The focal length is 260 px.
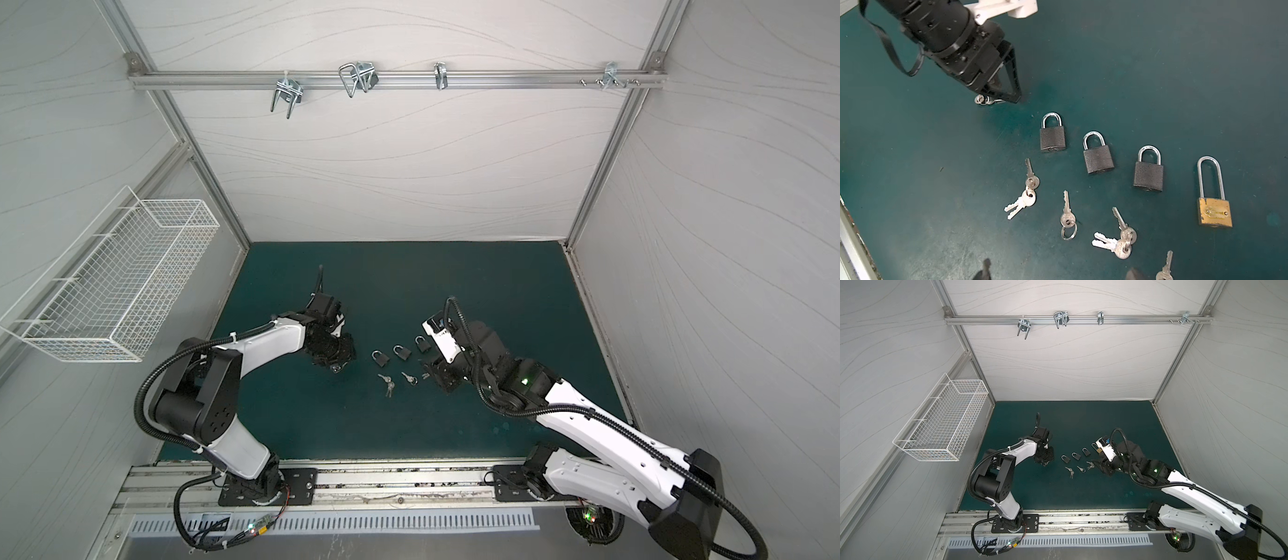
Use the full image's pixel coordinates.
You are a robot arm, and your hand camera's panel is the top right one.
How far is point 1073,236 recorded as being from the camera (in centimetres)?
28.5

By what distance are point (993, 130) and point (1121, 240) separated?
20.9 centimetres

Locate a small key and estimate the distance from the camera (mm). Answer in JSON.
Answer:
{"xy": [1165, 273], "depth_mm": 263}

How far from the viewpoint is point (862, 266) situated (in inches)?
11.77

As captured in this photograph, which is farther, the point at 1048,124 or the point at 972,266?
the point at 1048,124

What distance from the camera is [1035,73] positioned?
1.277 feet

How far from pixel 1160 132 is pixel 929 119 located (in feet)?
1.055

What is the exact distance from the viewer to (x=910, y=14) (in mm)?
225

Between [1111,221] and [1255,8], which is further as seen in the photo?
[1255,8]

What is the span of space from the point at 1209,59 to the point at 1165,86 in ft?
0.250

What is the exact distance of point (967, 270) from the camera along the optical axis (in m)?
0.285

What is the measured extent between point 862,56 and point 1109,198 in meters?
0.478

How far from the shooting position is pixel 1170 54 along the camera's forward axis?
37.6 centimetres

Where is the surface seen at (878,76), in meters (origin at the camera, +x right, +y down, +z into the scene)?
(-0.309, -0.099, 0.424)

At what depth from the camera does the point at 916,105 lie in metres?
0.390

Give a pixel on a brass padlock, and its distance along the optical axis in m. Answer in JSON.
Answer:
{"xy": [1214, 211], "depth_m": 0.272}

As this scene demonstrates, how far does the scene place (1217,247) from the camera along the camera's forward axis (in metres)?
0.269

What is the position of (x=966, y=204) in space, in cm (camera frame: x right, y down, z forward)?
(-11.8, 7.4, 31.6)

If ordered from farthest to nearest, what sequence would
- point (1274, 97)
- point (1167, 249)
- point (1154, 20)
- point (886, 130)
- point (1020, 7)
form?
1. point (1154, 20)
2. point (886, 130)
3. point (1274, 97)
4. point (1020, 7)
5. point (1167, 249)
